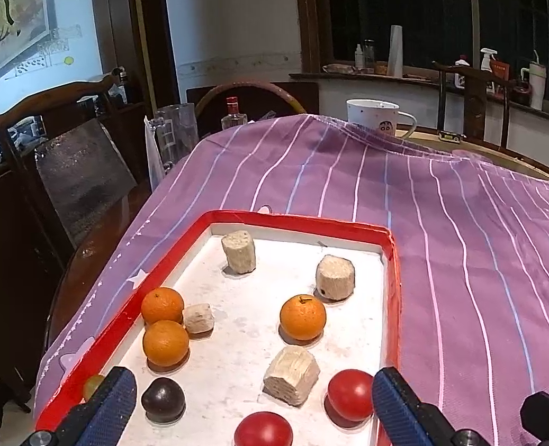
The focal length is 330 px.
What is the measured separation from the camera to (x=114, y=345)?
213 mm

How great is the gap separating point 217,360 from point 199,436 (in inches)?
2.42

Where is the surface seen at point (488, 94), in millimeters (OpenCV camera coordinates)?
(1050, -685, 1272)

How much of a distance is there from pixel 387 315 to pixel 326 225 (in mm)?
121

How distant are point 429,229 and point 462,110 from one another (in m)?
1.394

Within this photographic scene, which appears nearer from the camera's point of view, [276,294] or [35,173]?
[276,294]

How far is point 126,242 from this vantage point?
37.7 centimetres

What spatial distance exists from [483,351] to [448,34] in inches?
67.79

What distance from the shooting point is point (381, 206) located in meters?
0.403

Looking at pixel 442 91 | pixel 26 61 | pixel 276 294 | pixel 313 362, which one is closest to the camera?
pixel 313 362

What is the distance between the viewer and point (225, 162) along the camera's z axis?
0.471 m

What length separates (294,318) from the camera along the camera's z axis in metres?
0.218

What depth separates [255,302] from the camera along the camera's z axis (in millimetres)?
267

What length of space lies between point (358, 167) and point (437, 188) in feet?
0.453

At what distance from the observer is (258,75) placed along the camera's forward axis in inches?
67.18

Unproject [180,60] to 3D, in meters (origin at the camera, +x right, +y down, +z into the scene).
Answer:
(-0.543, -1.017, 1.764)

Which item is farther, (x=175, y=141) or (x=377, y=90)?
(x=377, y=90)

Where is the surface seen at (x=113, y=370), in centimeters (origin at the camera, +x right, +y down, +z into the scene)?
(-5.4, 4.8, 9.1)

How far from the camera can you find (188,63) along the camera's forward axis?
5.796 feet

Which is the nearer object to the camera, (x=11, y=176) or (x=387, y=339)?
(x=387, y=339)

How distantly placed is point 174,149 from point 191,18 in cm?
148.9

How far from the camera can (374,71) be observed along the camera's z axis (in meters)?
1.528

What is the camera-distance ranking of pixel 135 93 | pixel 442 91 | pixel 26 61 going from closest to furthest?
1. pixel 26 61
2. pixel 442 91
3. pixel 135 93
